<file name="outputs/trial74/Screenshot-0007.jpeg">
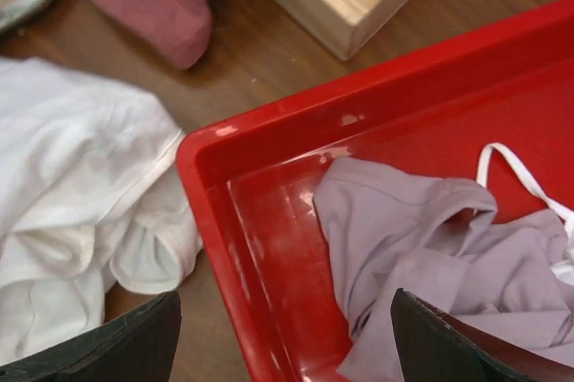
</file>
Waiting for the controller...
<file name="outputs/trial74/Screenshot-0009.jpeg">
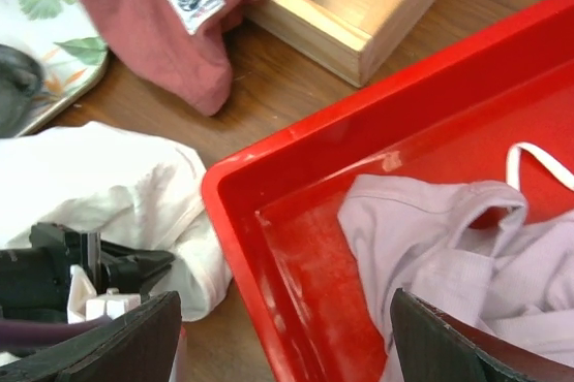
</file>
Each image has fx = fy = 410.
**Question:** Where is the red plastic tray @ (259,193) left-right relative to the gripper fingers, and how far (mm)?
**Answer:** 22 left

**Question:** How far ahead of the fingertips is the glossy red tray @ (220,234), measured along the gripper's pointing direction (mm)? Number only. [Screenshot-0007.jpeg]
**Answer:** 89

